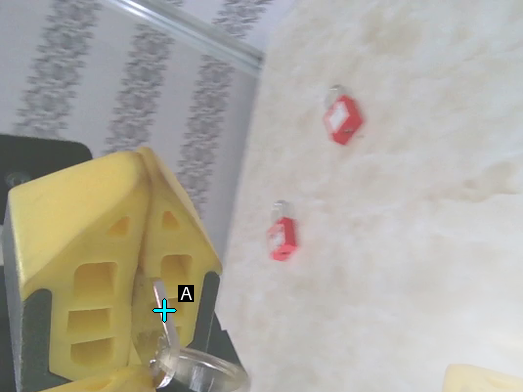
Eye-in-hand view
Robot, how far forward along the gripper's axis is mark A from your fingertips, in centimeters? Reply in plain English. Depth-wise, along the approach, mark A lies in front of the fingers by 1.6 cm.
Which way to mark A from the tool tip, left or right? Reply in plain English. With the gripper as reference, mark A sits to the left.
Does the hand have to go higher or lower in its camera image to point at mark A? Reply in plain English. In the camera picture, the vertical way to aim at mark A is up.
